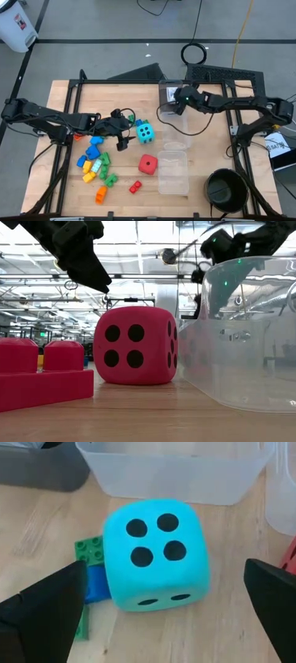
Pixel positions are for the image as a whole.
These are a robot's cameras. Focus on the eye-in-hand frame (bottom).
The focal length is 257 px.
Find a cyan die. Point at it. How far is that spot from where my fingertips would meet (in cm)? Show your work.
Where the fingertips would meet: at (164, 568), depth ≈ 11.0 cm
Cyan die: at (154, 564), depth ≈ 19.2 cm
Ahead = object depth - fingertip depth = 19.2 - 11.0 = 8.2 cm
Right of the fingertips ≈ 0.0 cm
Down from the fingertips ≈ 1.2 cm
Distance = √(ahead² + right² + down²) = √(8.2² + 0.0² + 1.2²) = 8.3 cm
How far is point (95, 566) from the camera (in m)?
0.261
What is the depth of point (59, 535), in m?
0.305
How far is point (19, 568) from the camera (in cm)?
28.8
